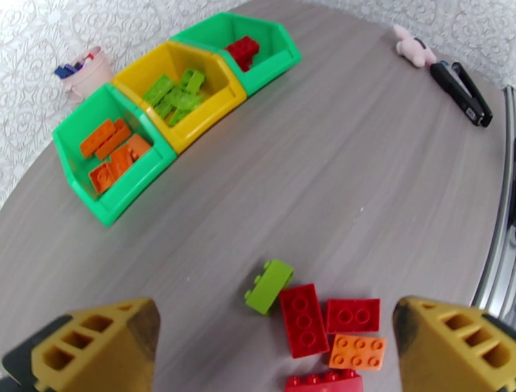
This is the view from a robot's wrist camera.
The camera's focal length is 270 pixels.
**Question:** With 12 o'clock as straight ahead, which is closer to the direction of the orange lego located at <357, 352> for a viewer in front of the camera looking back at it: 9 o'clock or 3 o'clock?
**Answer:** 9 o'clock

**Question:** If a hook dragged the orange brick located at <106, 129> horizontally until it lined up with the picture's centre, would it move right or left?
**Answer:** right

**Question:** Tap the long red lego located at <307, 336> on its right side, camera view. Does the long red lego located at <307, 336> end up farther or closer, relative to the orange brick located at <106, 129>?
**Answer:** closer

**Question:** A list sorted from nearest to farthest from the camera puts the orange brick located at <106, 129> before the long red lego located at <307, 336>. Is that order correct or wrong?
**Answer:** wrong

**Question:** To put a marker next to the orange lego located at <357, 352> on the side farthest from the light green lego located at <277, 276>, should it go on the right or left of the orange lego located at <357, 352> in the photo?
**Answer:** right

**Question:** With a dark bar growing down from the image's top, would the long red lego located at <307, 336> stay uncovered longer than the orange brick located at <106, 129>?
**Answer:** yes

